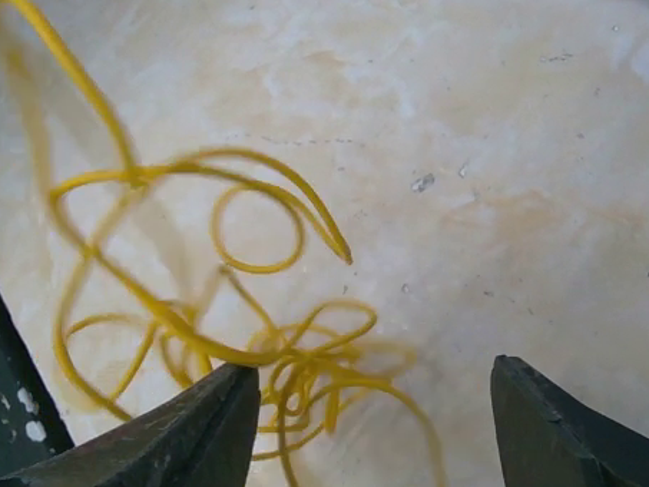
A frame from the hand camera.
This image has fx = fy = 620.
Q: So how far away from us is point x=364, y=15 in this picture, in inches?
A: 10 inches
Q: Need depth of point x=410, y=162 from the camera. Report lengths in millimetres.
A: 226 millimetres
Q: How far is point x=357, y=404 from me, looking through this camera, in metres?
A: 0.20 metres
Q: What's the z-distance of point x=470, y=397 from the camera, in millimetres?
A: 182 millimetres
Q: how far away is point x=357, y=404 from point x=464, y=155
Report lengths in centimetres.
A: 9 centimetres
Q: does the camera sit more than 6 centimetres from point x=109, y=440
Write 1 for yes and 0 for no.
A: 1
